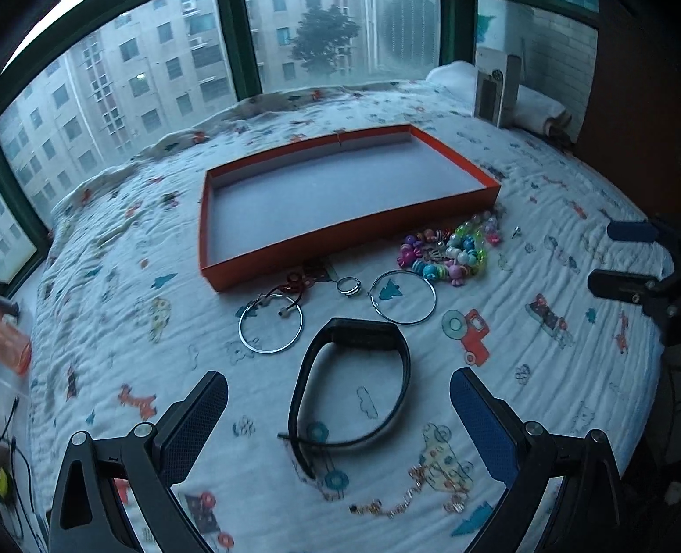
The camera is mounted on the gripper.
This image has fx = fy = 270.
Estimate, in the real 3D scene, the distance from the white box @ x=496, y=87 to the black wristband @ x=351, y=383. (Unit: cm) A rough figure will do. Return JSON.
Answer:
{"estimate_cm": 59}
What's the depth to the empty orange tray @ x=452, y=161 in cm? A rough figure will do. Return JSON.
Answer:
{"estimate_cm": 30}
How much distance lies between point x=288, y=240 and the red trinket @ x=296, y=283, point to point in cm? A rough figure will do. Return JSON.
Answer:
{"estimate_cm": 4}
So which is further, the red trinket @ x=296, y=283 or the white box @ x=496, y=87? Return JSON.
Answer:
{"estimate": "white box"}
How far off is point x=455, y=417 from whoever took this picture in cm? A rough figure will do. Return JSON.
Answer:
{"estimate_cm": 14}
the camera and the stud earring @ x=517, y=231 more than 10 centimetres apart? Return JSON.
Answer:
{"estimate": true}
